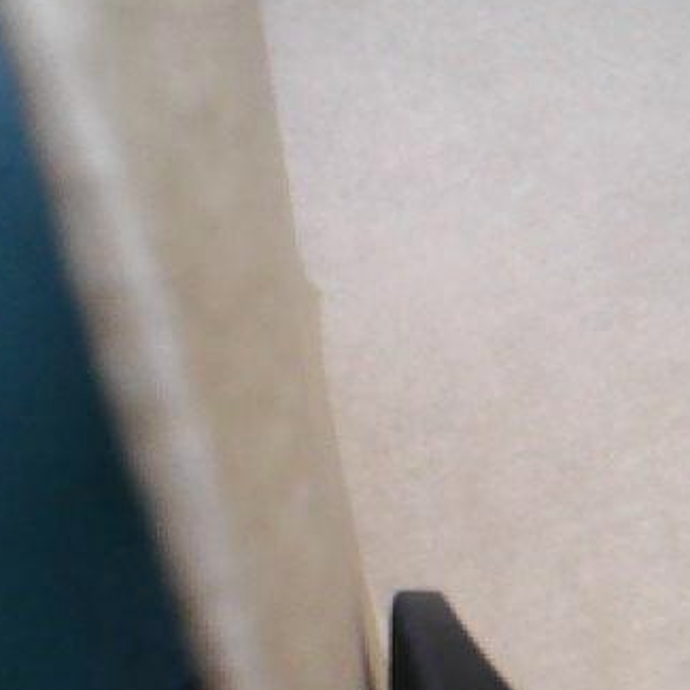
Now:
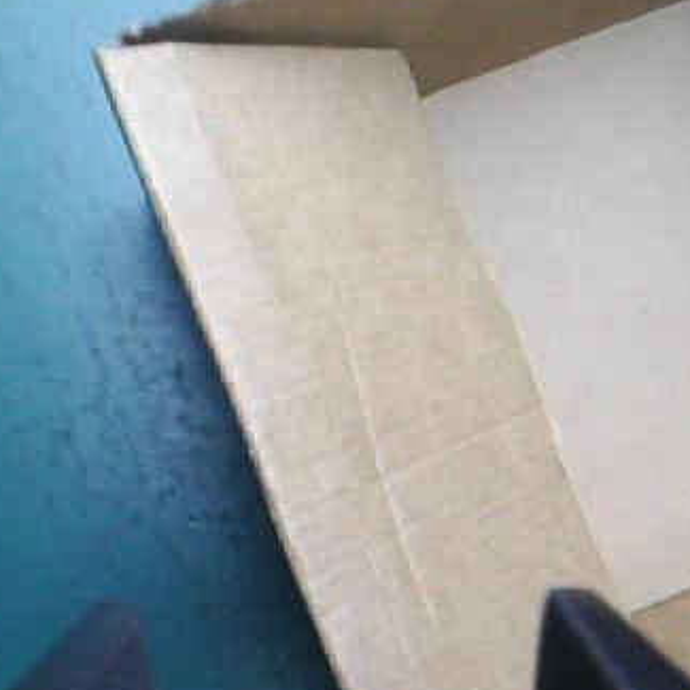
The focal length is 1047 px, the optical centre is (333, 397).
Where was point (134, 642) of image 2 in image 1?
on the gripper
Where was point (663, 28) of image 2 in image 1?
out of view
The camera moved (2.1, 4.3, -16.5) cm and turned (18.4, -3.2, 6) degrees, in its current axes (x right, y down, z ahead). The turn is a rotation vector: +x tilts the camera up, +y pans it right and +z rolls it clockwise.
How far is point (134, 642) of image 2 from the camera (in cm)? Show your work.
Same point in image 1: it moves with the camera, so can't triangulate
Depth ≈ 10.7 cm
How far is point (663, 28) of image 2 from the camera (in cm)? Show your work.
Same point in image 1: out of view, so can't triangulate
Depth ≈ 34.8 cm
